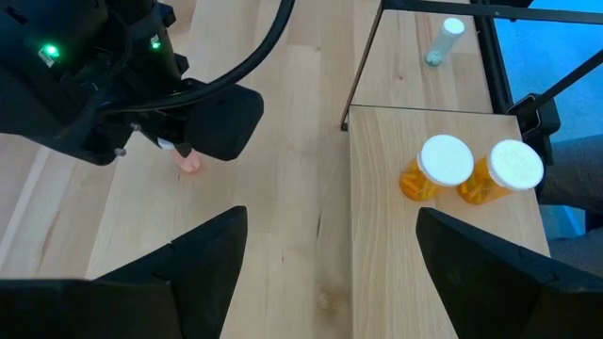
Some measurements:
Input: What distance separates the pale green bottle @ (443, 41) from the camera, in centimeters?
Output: 39.1 centimeters
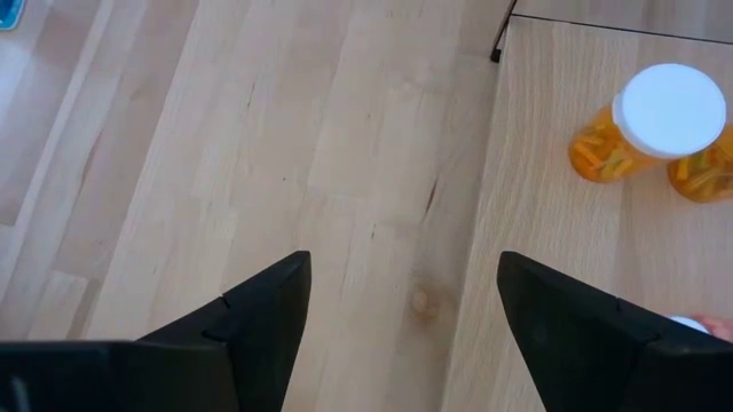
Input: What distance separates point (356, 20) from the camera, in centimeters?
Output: 31.9 centimeters
